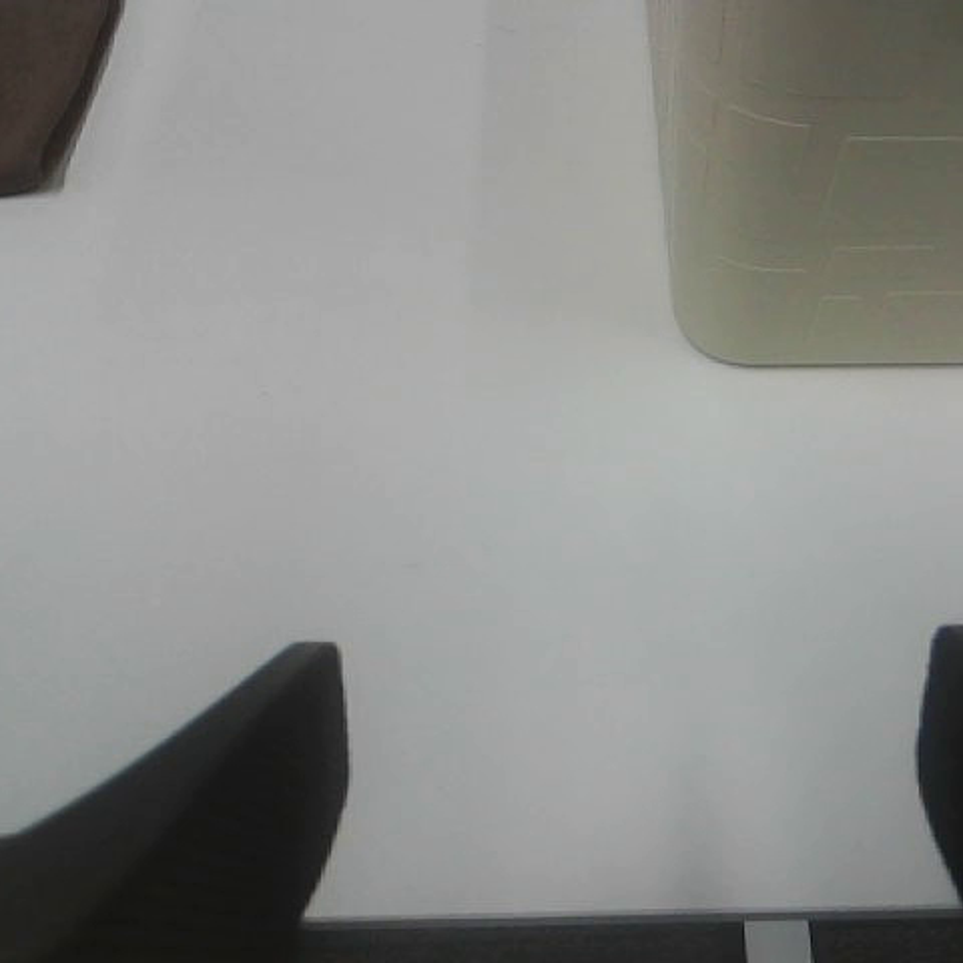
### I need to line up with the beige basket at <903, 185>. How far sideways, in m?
Right: 0.09 m

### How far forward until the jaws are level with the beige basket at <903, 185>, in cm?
23 cm

